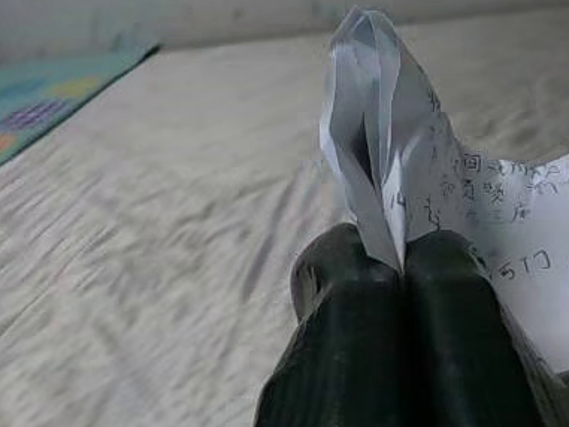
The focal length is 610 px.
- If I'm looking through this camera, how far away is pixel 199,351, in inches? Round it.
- 18 in
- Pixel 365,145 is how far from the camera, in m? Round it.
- 0.10 m
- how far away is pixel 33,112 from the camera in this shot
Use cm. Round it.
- 113 cm
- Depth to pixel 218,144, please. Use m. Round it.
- 0.84 m
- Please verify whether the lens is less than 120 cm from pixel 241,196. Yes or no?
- Yes
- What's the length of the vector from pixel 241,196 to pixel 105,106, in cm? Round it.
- 52 cm
